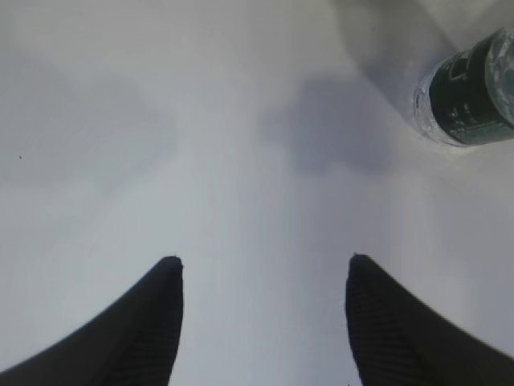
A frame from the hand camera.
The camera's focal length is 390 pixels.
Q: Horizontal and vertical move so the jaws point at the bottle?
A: 10.8 cm right, then 3.9 cm up.
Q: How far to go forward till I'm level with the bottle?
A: About 10.8 cm.
